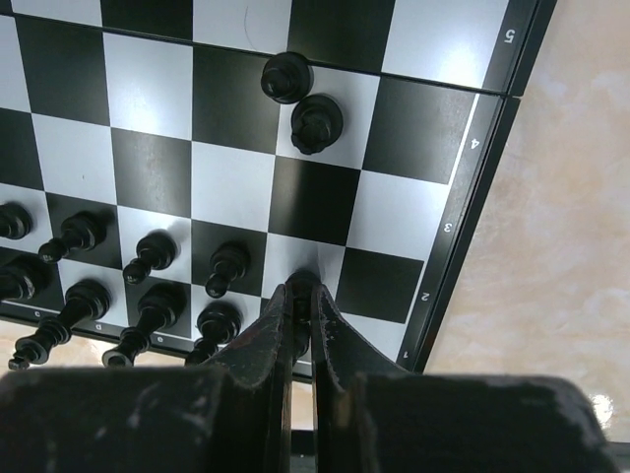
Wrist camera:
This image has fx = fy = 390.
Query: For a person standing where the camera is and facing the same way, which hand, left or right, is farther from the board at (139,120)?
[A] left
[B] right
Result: B
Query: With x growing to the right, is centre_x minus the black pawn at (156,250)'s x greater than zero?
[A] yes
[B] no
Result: A
